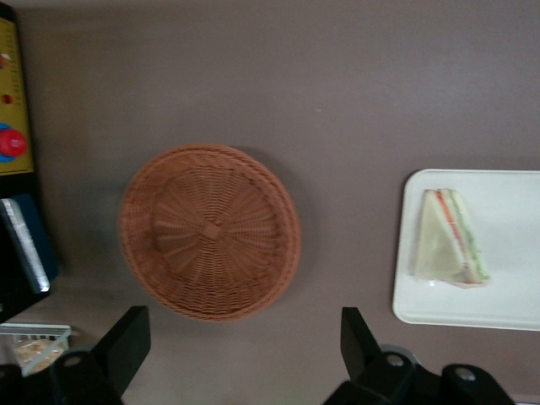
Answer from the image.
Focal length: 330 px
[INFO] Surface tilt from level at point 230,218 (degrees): 3
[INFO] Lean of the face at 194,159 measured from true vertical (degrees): 33
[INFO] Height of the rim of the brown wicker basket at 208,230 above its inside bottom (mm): 47
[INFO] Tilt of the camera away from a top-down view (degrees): 14
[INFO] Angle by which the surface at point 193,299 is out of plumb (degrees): 45
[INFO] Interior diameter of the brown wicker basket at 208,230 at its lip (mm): 271
